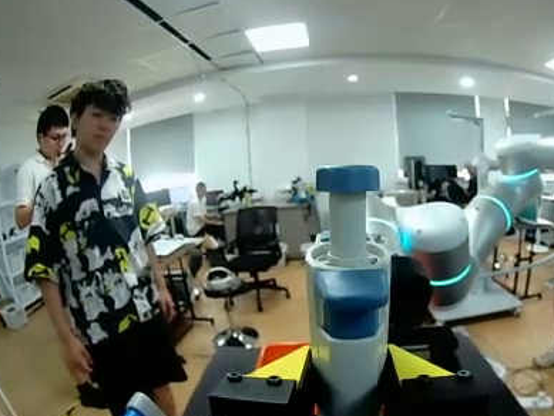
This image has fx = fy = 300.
Operator: From where the camera sits, does the spot at (163, 103) lie nearer than the spot at (457, 7)?
a) Yes b) No
Robot: b
Operator: Depth to the spot at (368, 392), please.
a) 0.2 feet b) 0.3 feet
Robot: b
Operator: Is the spot at (464, 42) less than 6.3 feet away from where the picture was taken?
a) Yes b) No
Robot: b
Operator: How far is it from the spot at (464, 42) over to the spot at (163, 103)?
a) 14.2 feet b) 28.0 feet
Robot: a
